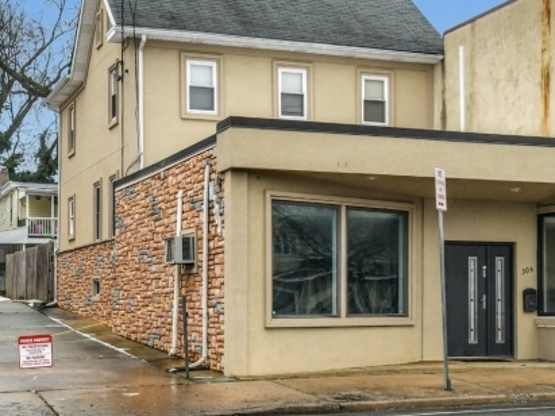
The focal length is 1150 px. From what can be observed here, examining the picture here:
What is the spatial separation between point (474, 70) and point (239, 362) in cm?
1156

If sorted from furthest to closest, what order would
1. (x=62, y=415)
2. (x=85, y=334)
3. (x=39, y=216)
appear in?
(x=39, y=216)
(x=85, y=334)
(x=62, y=415)

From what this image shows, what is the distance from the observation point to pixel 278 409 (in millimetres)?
14825

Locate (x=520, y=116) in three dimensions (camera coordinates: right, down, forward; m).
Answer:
(5.25, -1.97, 24.70)

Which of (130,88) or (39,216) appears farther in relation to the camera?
(39,216)

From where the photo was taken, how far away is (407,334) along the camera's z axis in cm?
2016

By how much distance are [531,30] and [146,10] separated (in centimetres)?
887

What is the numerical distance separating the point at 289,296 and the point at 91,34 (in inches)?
576

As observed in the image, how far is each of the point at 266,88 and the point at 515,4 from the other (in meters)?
6.26

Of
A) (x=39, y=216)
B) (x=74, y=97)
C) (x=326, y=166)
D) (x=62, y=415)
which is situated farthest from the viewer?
(x=39, y=216)

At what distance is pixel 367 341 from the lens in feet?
64.3

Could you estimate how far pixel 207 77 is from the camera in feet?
88.8

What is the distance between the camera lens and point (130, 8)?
88.2 feet

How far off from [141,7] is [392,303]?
10589 millimetres

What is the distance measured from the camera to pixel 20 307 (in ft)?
112

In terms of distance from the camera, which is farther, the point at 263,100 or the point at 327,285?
the point at 263,100

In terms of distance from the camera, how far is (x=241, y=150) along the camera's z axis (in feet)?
59.2

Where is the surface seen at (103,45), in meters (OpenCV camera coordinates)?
(-4.46, -4.17, 29.60)

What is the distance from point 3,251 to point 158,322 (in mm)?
35627

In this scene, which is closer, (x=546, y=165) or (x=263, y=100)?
(x=546, y=165)

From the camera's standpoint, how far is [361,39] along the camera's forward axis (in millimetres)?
28682

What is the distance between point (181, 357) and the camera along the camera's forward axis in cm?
2082

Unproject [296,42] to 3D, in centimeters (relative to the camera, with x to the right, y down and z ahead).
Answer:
(45, -397, 2758)
